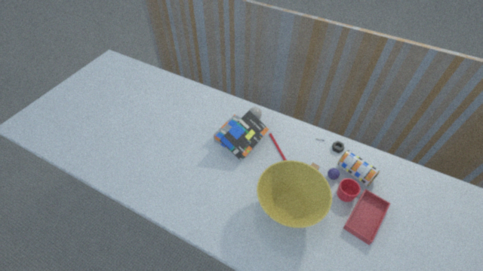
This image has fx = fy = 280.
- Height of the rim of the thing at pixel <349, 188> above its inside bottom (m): 0.04
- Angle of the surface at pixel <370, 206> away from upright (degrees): 90
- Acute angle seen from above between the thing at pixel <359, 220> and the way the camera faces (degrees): 37
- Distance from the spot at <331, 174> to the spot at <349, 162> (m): 0.07
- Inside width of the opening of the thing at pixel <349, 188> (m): 0.06
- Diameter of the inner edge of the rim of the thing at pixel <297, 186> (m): 0.21
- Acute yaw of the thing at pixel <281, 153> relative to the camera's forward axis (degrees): 21
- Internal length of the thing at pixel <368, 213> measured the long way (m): 0.14
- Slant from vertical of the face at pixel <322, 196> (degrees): 28
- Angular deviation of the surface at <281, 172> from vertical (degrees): 29
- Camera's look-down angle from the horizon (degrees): 51
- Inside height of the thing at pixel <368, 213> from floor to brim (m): 0.02
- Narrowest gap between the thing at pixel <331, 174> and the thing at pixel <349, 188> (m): 0.02
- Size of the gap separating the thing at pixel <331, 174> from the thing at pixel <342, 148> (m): 0.09
